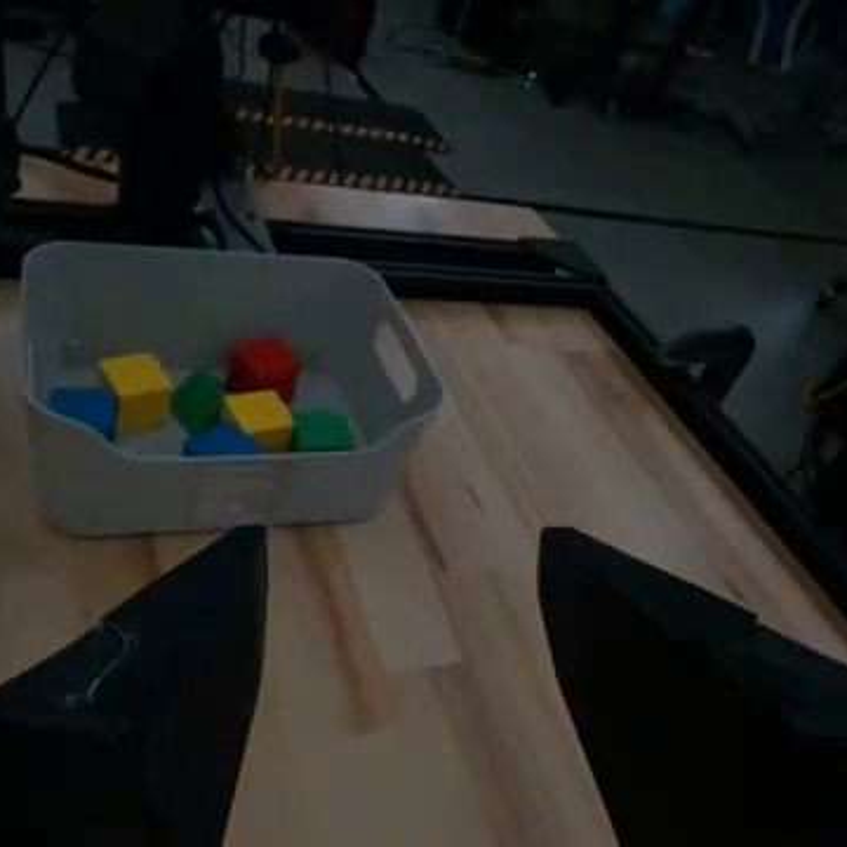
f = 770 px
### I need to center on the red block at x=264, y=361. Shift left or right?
left

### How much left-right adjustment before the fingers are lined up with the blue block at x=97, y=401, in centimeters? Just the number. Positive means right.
-13.1

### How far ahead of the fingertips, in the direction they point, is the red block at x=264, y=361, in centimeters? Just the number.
32.7

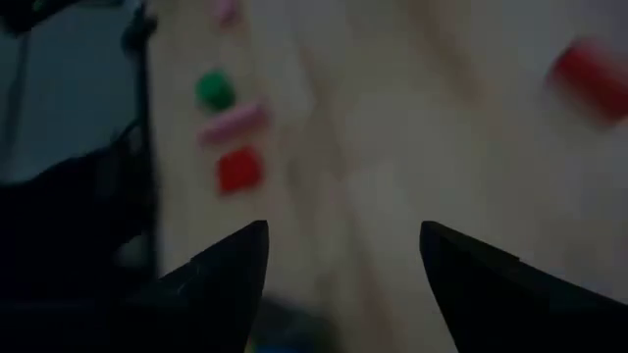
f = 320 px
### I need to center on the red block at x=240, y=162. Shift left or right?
left

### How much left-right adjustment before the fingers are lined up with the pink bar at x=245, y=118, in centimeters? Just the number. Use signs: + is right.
-8.2

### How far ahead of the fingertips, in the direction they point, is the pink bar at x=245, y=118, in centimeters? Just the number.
22.6

